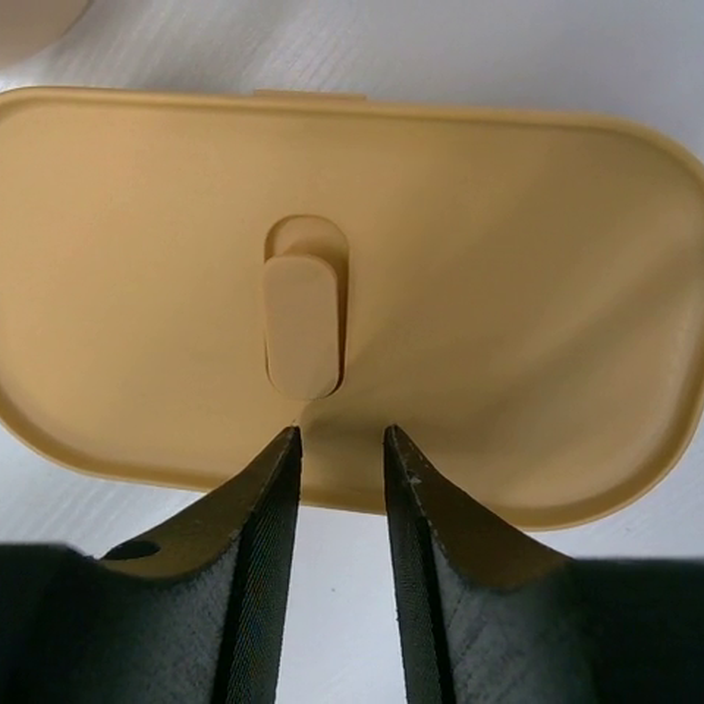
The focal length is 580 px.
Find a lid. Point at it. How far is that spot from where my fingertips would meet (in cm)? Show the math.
Where the fingertips would meet: at (338, 435), depth ≈ 14.9 cm
Lid: at (182, 277), depth ≈ 13.6 cm
Ahead = object depth − fingertip depth = 13.6 − 14.9 = -1.3 cm
Right of the fingertips ≈ -3.7 cm
Down from the fingertips ≈ -3.9 cm
Total distance = √(ahead² + right² + down²) = √((-1.3)² + (-3.7)² + (-3.9)²) = 5.5 cm
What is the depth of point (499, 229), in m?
0.122
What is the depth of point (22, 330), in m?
0.149
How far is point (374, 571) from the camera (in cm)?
22.9
